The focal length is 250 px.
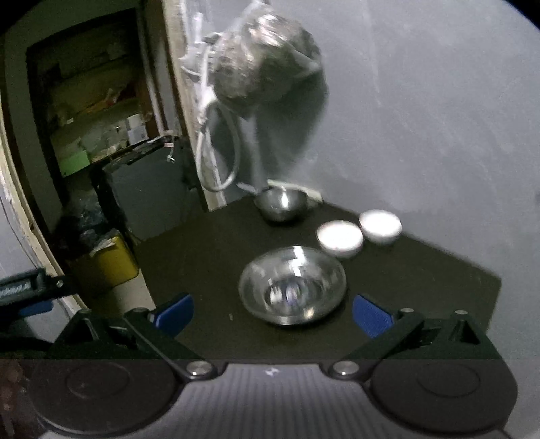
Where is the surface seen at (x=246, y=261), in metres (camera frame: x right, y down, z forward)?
(-0.050, 0.052, 0.493)

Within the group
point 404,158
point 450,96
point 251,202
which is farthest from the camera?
point 251,202

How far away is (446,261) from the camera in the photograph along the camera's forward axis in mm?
389

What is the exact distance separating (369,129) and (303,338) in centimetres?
41.0

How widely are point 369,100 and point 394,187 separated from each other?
0.185 metres

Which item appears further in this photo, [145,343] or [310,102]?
[310,102]

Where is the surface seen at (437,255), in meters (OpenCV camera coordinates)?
(0.321, 0.041, 0.407)

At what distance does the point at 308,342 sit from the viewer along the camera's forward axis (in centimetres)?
31.5

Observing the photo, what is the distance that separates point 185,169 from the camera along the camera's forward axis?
3.924ft

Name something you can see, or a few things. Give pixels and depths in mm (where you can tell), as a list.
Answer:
- black table (209, 256): 526 mm
- wide steel plate (291, 285): 402 mm
- small steel bowl (281, 204)

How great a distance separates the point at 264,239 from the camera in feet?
1.801

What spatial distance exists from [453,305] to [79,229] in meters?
1.938

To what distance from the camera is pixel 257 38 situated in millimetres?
396

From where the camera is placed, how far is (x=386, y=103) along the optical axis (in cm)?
39.0

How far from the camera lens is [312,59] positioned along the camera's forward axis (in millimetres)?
425

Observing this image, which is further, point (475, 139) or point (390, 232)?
point (390, 232)

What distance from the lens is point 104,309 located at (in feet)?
4.768

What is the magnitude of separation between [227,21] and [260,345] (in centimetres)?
87.8
